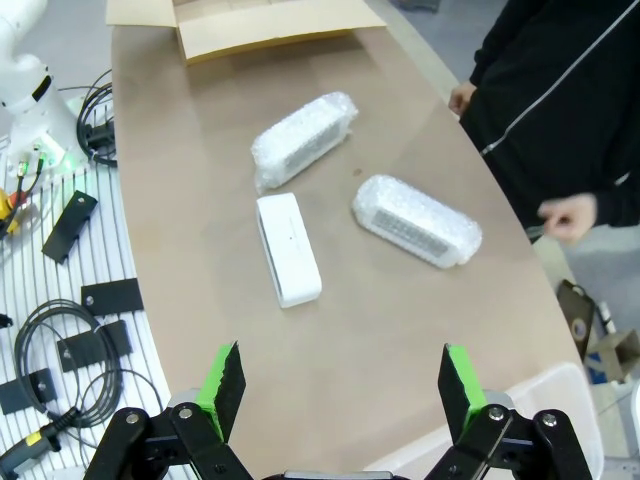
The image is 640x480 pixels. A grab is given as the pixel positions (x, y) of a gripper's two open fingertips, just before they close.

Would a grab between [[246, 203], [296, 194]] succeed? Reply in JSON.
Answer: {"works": false, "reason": "slips"}

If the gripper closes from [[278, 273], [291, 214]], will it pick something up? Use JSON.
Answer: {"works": false, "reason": "too_narrow"}

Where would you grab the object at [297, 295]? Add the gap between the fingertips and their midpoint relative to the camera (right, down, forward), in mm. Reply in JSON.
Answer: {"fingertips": [[261, 257], [313, 244]], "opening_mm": 68, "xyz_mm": [-40, 5, 450]}

